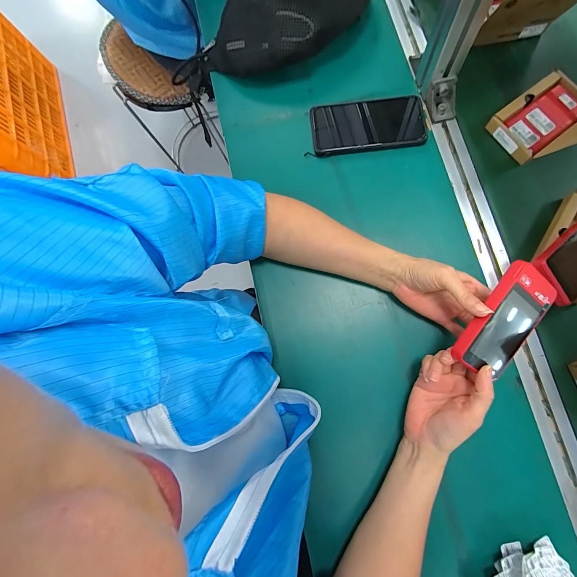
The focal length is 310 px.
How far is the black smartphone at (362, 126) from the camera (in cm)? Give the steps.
Opposite edges: (311, 132), (424, 119)
Actual size across the view ~ 16.7 cm
Size in the image = sqrt((424 - 311)**2 + (132 - 119)**2) = 114 px
Depth = focal length * actual size / size in the image = 310 * 16.7 / 114 = 45.4 cm
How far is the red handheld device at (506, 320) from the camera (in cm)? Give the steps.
Opposite edges: (538, 270), (466, 368)
Actual size across the view ~ 12.5 cm
Size in the image = sqrt((538 - 466)**2 + (368 - 270)**2) = 122 px
Depth = focal length * actual size / size in the image = 310 * 12.5 / 122 = 31.8 cm
